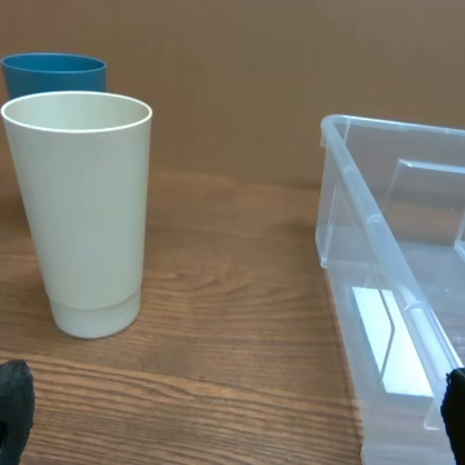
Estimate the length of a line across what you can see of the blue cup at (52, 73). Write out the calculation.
Actual size ≈ 8.3 cm
Opposite edges: (4, 77), (104, 69)
Size in pixels = √((104 - 4)² + (77 - 69)²) = 100 px
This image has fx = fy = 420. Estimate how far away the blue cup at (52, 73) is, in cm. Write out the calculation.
Depth = focal length × actual size / size in pixels = 420 × 8.3 / 100 = 34.9 cm
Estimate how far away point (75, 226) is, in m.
0.261
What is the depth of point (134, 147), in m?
0.254
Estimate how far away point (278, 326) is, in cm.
35.7
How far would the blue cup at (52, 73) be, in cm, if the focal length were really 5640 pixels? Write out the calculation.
Depth = focal length × actual size / size in pixels = 5640 × 8.3 / 100 = 468.1 cm
